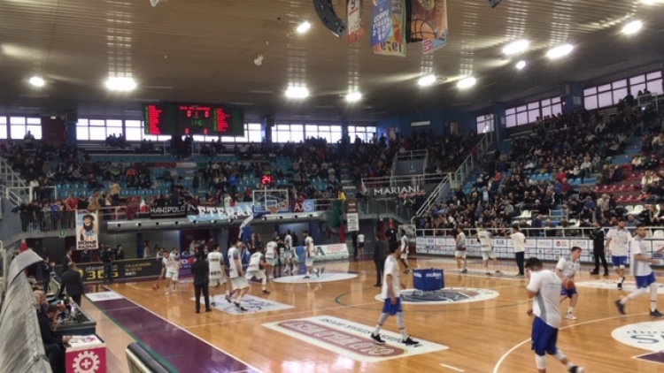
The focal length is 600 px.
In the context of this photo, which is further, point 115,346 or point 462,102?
point 462,102

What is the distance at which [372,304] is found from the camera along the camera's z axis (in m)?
15.7

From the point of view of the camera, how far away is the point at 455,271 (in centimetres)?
2291

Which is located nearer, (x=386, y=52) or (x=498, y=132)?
(x=386, y=52)

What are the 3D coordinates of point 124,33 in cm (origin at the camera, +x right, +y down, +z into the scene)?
(-706, -522, 2033)

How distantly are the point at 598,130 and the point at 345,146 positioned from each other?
18.6 metres

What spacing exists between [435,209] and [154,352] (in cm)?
2451

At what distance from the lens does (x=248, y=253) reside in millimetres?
24406

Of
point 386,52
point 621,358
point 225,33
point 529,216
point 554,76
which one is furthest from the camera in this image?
point 554,76

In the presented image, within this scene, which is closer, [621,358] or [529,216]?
[621,358]

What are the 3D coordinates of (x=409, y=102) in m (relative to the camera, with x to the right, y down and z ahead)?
(4.95, -5.41, 38.25)

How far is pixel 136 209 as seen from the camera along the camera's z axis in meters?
28.9

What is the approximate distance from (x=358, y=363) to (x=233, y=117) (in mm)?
22505

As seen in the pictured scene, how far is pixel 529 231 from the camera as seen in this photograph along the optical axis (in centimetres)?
2570

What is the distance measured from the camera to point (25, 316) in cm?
522

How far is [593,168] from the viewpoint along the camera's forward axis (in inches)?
1152

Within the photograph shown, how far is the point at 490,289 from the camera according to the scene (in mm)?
17438

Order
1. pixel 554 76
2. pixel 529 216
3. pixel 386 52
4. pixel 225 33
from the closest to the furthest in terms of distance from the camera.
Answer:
pixel 386 52
pixel 225 33
pixel 529 216
pixel 554 76

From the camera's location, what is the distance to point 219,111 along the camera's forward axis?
3006 centimetres

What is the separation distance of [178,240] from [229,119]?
9609mm

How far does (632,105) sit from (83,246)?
88.1 feet

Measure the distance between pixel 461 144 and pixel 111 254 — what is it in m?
23.5

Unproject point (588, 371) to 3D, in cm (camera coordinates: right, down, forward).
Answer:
(357, 259, 834)
